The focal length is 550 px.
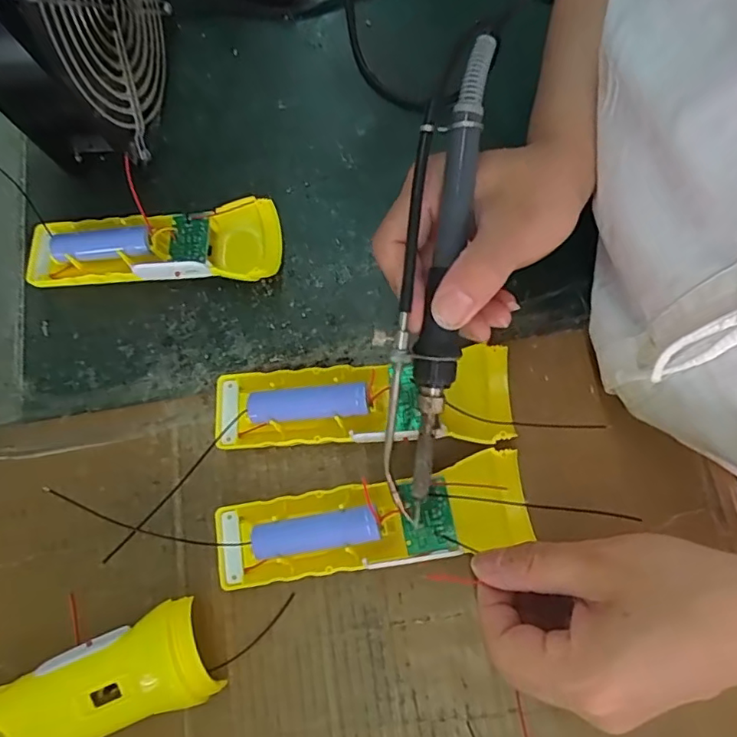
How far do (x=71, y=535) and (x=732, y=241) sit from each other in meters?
0.340

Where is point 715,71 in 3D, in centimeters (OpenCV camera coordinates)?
(12.0, -10.2, 19.1)

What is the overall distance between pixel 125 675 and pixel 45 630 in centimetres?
6.0

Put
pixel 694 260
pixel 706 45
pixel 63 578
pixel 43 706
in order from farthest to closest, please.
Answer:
pixel 63 578 > pixel 43 706 > pixel 694 260 > pixel 706 45

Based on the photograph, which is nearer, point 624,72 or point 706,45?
point 706,45

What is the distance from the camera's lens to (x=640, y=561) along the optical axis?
0.216 m

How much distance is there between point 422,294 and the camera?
0.246 metres

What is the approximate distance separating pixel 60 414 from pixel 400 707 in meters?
0.244

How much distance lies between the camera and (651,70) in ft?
0.700

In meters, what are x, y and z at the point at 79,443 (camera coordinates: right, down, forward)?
(-0.164, 0.042, 0.314)

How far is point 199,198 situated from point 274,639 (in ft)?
0.889

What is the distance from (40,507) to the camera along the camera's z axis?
0.305m

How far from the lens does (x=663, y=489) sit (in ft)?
0.959

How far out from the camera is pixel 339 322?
0.339 meters

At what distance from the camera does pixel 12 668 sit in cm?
28.3

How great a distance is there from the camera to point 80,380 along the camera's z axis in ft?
1.083

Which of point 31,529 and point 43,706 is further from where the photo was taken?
point 31,529

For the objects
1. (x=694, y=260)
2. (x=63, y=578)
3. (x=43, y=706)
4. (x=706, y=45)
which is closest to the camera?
(x=706, y=45)

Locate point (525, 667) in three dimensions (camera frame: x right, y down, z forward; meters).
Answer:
(0.061, 0.116, 0.215)

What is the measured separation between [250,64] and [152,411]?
0.799 feet

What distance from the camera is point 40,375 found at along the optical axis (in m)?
0.331

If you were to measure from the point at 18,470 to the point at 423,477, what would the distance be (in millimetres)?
228

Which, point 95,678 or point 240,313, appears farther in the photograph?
point 240,313
